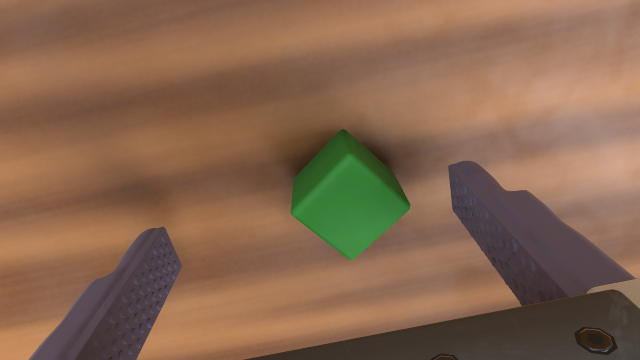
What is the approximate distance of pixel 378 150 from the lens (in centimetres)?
16.3

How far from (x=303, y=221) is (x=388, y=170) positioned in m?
0.044

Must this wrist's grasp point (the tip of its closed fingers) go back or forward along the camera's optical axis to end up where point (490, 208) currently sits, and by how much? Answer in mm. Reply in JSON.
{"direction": "back", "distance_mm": 40}

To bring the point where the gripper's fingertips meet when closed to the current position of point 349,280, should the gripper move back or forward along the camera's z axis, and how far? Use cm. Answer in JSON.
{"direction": "forward", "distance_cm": 3.8}

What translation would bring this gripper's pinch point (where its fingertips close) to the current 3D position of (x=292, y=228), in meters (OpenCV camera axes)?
(-0.008, 0.007, 0.025)

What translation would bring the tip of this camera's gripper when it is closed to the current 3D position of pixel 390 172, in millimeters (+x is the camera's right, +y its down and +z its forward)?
(34, -18, 8)

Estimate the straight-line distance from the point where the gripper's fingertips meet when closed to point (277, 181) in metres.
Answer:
0.025

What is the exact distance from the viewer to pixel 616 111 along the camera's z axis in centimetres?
15.9

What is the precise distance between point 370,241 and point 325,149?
41 millimetres

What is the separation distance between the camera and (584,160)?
0.550 ft

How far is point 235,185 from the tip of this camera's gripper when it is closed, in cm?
3.8

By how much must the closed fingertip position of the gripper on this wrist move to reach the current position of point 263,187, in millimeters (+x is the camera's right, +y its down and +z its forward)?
(-20, -12, 17)

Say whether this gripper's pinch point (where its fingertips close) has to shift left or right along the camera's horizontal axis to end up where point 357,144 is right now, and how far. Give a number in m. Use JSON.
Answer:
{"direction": "right", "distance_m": 0.019}

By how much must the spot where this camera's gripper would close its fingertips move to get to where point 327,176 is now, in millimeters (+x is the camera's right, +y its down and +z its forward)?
(7, -16, -19)

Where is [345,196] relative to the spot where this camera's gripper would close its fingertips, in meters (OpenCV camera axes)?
(0.013, -0.009, -0.016)

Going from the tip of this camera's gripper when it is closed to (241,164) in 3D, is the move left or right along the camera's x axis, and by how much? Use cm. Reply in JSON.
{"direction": "left", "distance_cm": 2.9}

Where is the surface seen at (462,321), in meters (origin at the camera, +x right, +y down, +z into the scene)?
(0.023, 0.022, 0.061)

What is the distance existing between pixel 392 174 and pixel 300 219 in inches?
1.78

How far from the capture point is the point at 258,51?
146mm

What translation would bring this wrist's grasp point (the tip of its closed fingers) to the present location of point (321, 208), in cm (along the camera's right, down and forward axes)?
(0.5, -0.5, -1.4)
